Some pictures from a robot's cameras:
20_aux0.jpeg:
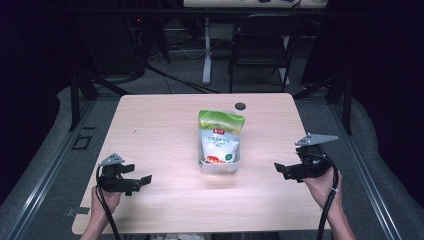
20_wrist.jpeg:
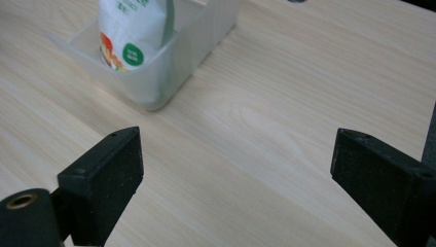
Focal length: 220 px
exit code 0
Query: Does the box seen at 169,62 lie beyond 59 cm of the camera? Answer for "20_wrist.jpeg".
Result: No
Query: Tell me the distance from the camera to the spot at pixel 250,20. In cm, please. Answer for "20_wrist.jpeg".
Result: 36.0 cm
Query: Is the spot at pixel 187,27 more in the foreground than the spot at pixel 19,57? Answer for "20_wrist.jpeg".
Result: Yes
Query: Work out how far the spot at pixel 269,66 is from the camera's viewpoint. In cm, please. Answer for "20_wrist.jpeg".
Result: 31.9 cm
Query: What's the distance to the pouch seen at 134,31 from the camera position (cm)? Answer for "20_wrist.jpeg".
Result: 22.3 cm
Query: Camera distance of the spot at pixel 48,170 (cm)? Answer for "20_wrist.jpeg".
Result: 25.2 cm
